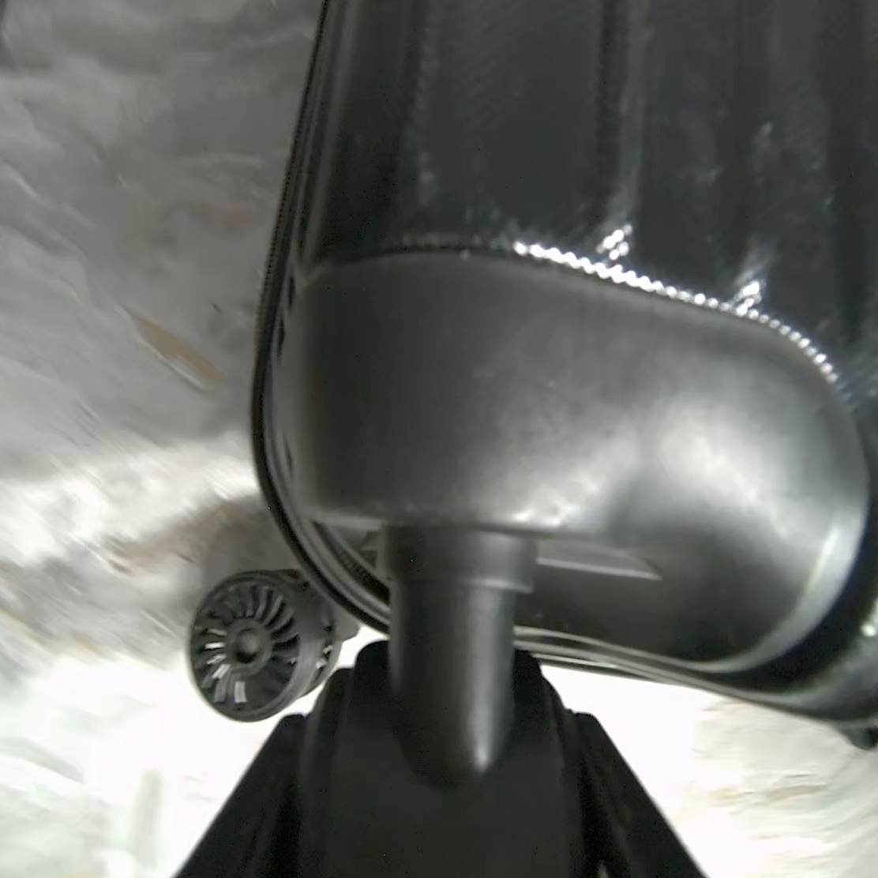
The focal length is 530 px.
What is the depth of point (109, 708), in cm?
22.4
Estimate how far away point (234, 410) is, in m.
0.26
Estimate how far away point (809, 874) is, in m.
0.32
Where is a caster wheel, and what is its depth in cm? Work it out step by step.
Pixel: (262, 626)
Edges: (220, 584), (297, 698)
Size in pixels = sqrt((297 - 220)^2 + (698 - 584)^2) = 138 px
Real size ≈ 5.3 cm
Depth = focal length * real size / size in pixels = 530 * 5.3 / 138 = 20.4 cm
